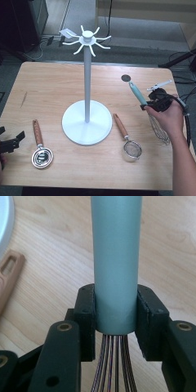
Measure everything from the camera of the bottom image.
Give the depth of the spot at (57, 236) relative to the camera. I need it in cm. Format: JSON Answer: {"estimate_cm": 19.5}
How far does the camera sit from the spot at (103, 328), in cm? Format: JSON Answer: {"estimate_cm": 9.1}
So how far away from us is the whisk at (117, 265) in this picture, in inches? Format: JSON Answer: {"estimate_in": 3.2}
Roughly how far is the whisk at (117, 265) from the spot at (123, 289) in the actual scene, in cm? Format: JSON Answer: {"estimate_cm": 1.2}
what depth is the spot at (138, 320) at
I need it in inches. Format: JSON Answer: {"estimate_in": 3.5}
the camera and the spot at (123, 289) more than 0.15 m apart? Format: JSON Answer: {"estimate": false}
